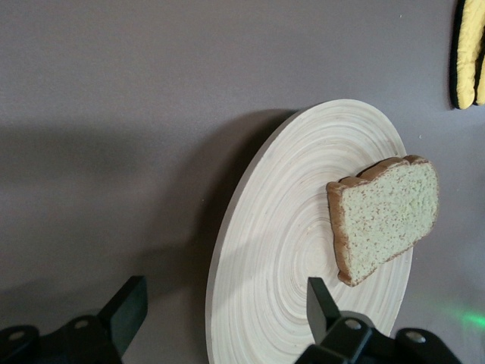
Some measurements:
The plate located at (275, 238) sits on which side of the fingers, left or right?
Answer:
right
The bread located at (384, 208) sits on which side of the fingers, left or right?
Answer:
right
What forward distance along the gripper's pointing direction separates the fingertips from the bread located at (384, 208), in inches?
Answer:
approx. 5.8 inches
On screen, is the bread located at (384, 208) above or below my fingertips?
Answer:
above
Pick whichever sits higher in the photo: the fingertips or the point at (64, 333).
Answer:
the fingertips
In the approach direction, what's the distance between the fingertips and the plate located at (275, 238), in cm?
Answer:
approx. 8.5 centimetres
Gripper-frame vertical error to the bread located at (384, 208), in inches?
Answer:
up 1.0 inches
